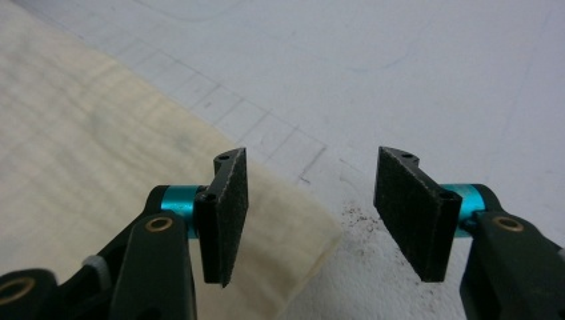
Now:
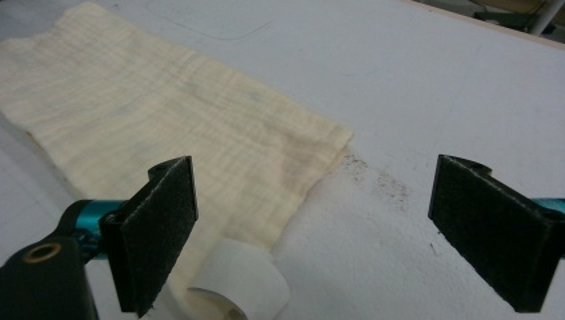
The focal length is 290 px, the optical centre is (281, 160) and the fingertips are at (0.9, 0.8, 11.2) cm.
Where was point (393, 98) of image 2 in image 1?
[423, 105]
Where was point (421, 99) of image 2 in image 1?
[464, 106]
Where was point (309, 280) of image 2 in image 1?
out of view
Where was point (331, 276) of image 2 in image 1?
out of view
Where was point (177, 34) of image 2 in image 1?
[129, 14]
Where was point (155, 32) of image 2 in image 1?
[98, 13]
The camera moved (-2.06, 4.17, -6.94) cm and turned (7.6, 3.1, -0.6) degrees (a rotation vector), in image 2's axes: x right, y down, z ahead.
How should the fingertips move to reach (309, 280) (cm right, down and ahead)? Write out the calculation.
Match in image 1: out of view, so can't triangulate
Depth ≈ 14.6 cm
Right of the camera = (x - centre x) × depth / focal length = (309 - 281) × 14.6 / 290 = 1.4 cm
Down from the camera = (y - centre y) × depth / focal length = (280 - 160) × 14.6 / 290 = 6.0 cm
From the fingertips = (right, down, depth) - fingertips = (1.4, 6.0, 14.6) - (0.9, 0.8, 11.2) = (0.5, 5.2, 3.4) cm
Would closing now pinch that exact spot? no
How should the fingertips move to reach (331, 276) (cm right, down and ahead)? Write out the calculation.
Match in image 1: out of view, so can't triangulate
Depth ≈ 14.7 cm
Right of the camera = (x - centre x) × depth / focal length = (331 - 281) × 14.7 / 290 = 2.5 cm
Down from the camera = (y - centre y) × depth / focal length = (276 - 160) × 14.7 / 290 = 5.9 cm
From the fingertips = (right, down, depth) - fingertips = (2.5, 5.9, 14.7) - (0.9, 0.8, 11.2) = (1.6, 5.1, 3.5) cm
Would closing now pinch that exact spot? no
